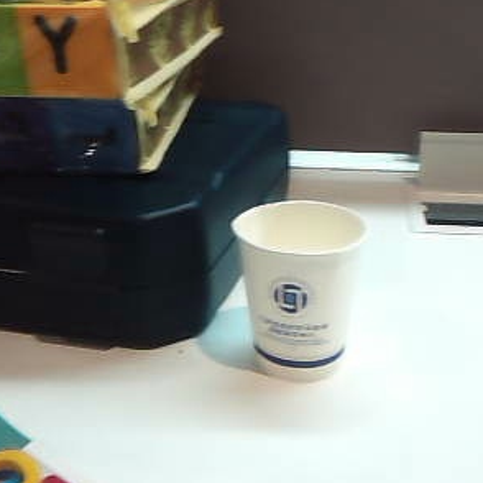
To tow the dark case at (125, 260) toward the nearer side edge of the picture, do you pull it right? -> no
Suppose a toy car drives from the dark case at (125, 260) straight to the photo's right side. Does it have to cross the middle of the photo? -> yes
